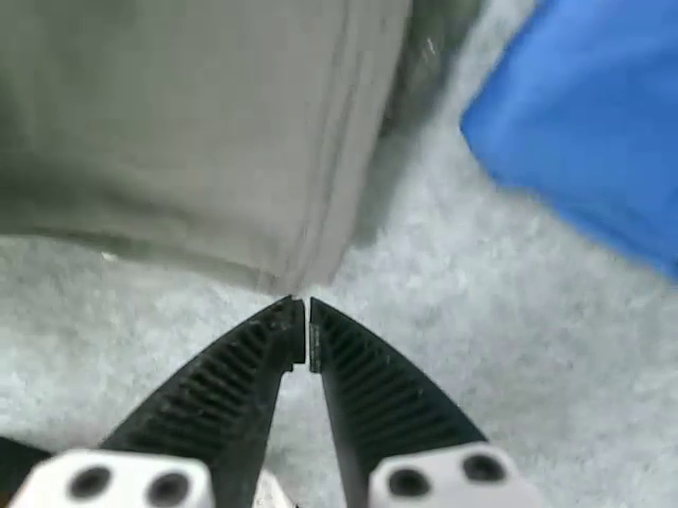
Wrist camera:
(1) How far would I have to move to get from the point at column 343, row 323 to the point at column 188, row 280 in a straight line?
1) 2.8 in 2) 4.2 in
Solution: 2) 4.2 in
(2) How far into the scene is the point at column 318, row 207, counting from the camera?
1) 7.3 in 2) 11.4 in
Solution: 1) 7.3 in
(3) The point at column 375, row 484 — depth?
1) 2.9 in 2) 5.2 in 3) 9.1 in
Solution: 1) 2.9 in
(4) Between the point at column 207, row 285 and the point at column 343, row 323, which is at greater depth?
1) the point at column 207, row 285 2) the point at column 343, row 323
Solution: 1) the point at column 207, row 285
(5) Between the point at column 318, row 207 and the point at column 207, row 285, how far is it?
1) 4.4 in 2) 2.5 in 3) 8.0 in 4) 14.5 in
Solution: 2) 2.5 in
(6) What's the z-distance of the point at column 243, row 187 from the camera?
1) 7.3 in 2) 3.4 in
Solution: 1) 7.3 in
